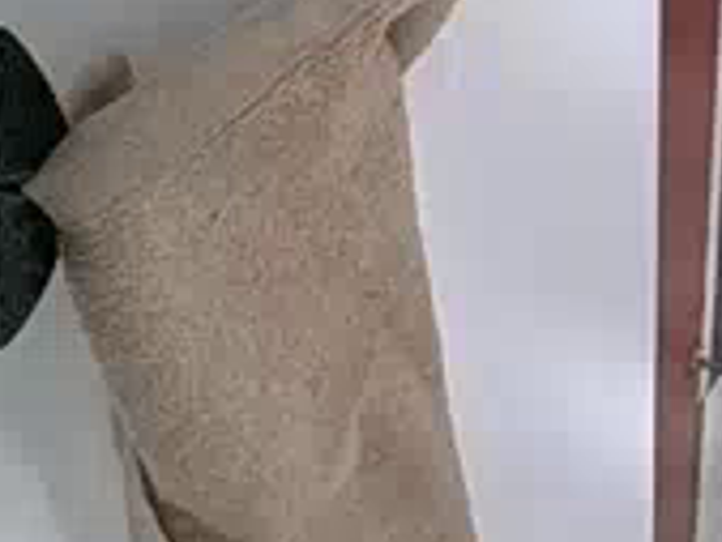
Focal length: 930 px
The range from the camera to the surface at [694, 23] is 272.8cm.
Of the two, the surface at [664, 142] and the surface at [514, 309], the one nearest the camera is the surface at [514, 309].
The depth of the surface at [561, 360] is 55.9cm.
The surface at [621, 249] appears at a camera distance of 57.5cm.
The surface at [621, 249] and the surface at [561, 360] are 8.0cm apart.
